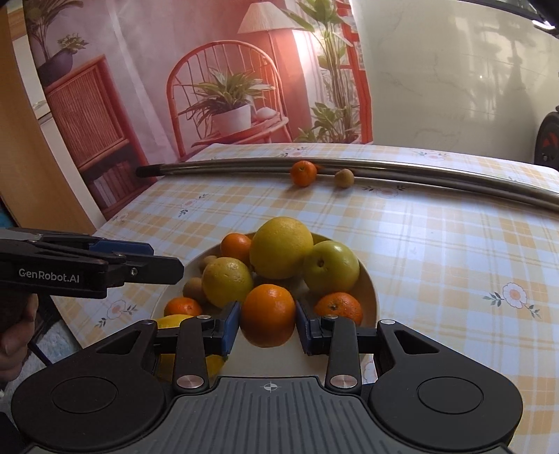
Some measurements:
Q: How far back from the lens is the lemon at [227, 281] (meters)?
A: 0.214 m.
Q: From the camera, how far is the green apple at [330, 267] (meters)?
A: 0.194 m.
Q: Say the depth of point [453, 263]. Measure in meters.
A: 0.210 m.
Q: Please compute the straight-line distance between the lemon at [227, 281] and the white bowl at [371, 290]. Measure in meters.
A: 0.116 m.
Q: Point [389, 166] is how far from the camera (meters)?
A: 0.328 m.
